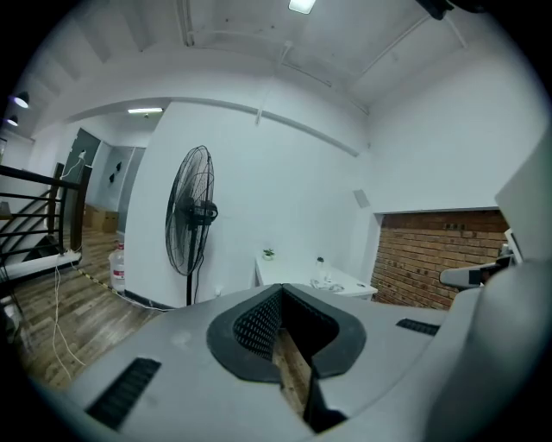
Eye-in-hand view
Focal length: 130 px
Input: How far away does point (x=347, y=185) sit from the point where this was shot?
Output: The depth is 1.32 metres.
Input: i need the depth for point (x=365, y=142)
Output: 1.33 metres from the camera.
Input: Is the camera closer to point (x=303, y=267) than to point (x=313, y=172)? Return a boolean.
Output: True
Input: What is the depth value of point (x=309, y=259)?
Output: Approximately 1.20 metres.
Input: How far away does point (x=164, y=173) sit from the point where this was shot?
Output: Looks like 0.85 metres.
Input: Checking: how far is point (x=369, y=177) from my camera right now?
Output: Estimated at 1.27 metres.
